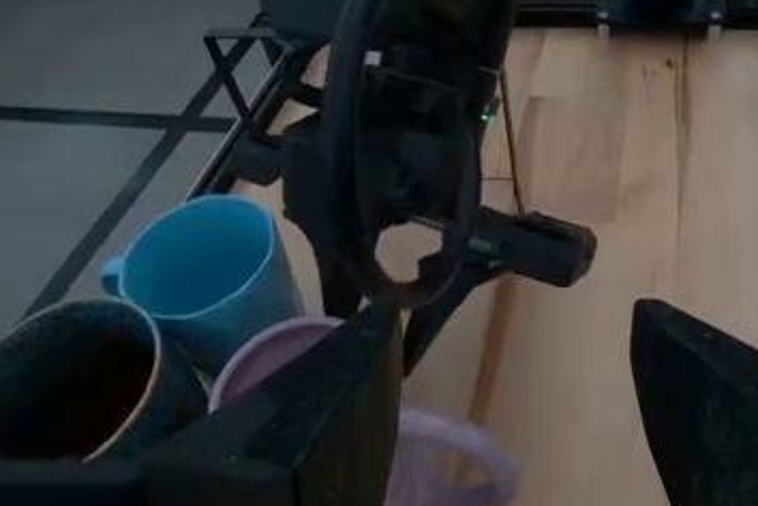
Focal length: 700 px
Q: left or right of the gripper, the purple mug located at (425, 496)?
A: left
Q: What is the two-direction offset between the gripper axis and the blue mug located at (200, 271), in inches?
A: left by 6.7 inches / down by 4.6 inches
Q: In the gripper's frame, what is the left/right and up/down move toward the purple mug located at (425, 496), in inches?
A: left by 1.3 inches / down by 8.8 inches
